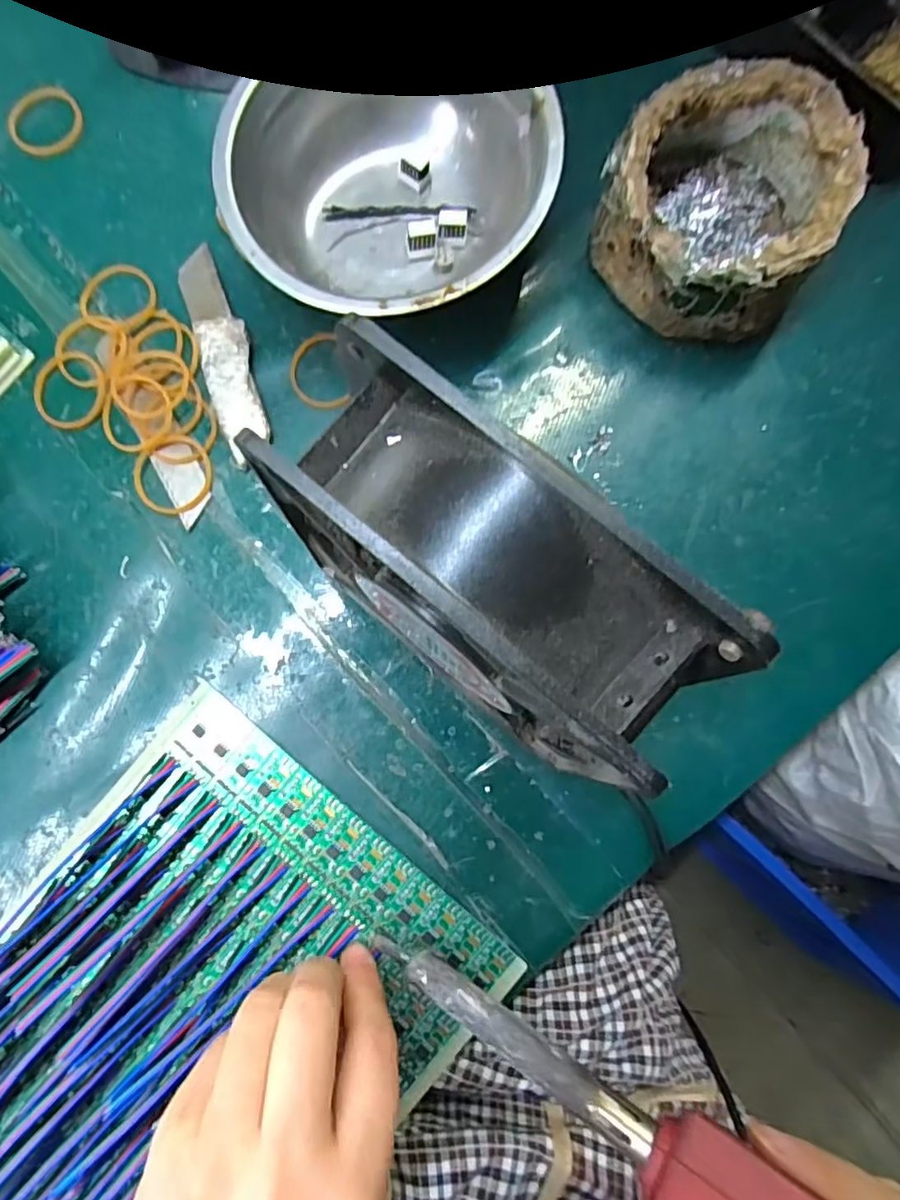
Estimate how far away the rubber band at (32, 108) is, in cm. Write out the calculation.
Edge pixels: (6, 122), (84, 122)
Actual span: about 3.6 cm
Span in the image = 84 - 6 = 78 px
Focal length: about 610 px
Distance from the camera = focal length * actual span / span in the image = 610 * 3.6 / 78 = 28.2 cm
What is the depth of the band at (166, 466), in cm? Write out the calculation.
Edge pixels: (186, 436), (186, 525)
Actual span: about 3.8 cm
Span in the image = 525 - 436 = 89 px
Distance from the camera = focal length * actual span / span in the image = 610 * 3.8 / 89 = 26.0 cm
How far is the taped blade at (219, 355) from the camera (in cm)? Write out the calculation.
Edge pixels: (189, 256), (244, 466)
Actual span: about 9.3 cm
Span in the image = sqrt((244 - 189)^2 + (466 - 256)^2) = 217 px
Distance from the camera = focal length * actual span / span in the image = 610 * 9.3 / 217 = 26.1 cm
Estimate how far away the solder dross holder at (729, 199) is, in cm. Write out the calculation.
Edge pixels: (727, 57), (727, 343)
Actual span: about 11.0 cm
Span in the image = 343 - 57 = 286 px
Distance from the camera = focal length * actual span / span in the image = 610 * 11.0 / 286 = 23.5 cm
